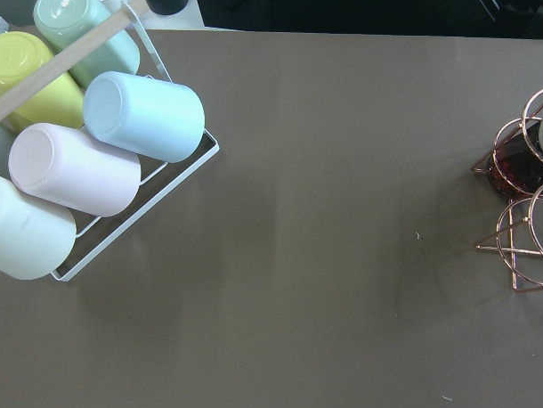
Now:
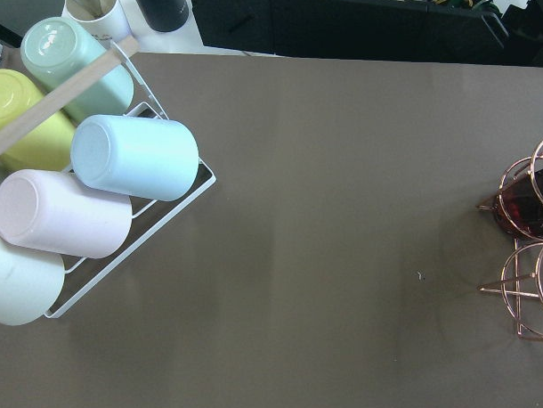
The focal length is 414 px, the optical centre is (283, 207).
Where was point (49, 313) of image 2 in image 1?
[57, 275]
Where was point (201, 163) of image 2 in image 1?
[205, 132]
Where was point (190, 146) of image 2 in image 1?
[197, 108]
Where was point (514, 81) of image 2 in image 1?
[505, 52]
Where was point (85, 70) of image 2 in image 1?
[96, 29]
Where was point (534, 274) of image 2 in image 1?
[526, 219]
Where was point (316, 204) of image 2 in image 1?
[317, 170]
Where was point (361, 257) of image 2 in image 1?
[361, 219]
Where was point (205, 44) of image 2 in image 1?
[206, 24]
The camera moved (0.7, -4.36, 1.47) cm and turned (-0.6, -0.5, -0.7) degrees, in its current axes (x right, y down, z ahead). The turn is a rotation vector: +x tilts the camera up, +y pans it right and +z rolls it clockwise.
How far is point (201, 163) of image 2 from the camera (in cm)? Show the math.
Match in image 1: (205, 132)
Lens distortion: small
Corrected for the turn = (205, 132) rotated by (0.6, 0.5, 0.7) degrees = (210, 127)
Disparity in y = 127 - 163 = -36 px
Pixels from centre = 127 - 207 = -80 px
Depth = (focal length · move down - pixels from centre · move ahead) / disparity = (414 · (-4.36) - (-80) · 1.47) / (-36) = (-1805.04 - (-117.6)) / (-36) = -1687.44 / (-36) = 46.9 cm
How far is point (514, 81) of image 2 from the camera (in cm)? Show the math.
Match in image 1: (505, 52)
Lens distortion: small
Corrected for the turn = (505, 52) rotated by (0.6, 0.5, 0.7) degrees = (512, 49)
Disparity in y = 49 - 81 = -32 px
Pixels from centre = 49 - 207 = -158 px
Depth = (focal length · move down - pixels from centre · move ahead) / disparity = (414 · (-4.36) - (-158) · 1.47) / (-32) = (-1805.04 - (-232.26)) / (-32) = -1572.78 / (-32) = 49.1 cm
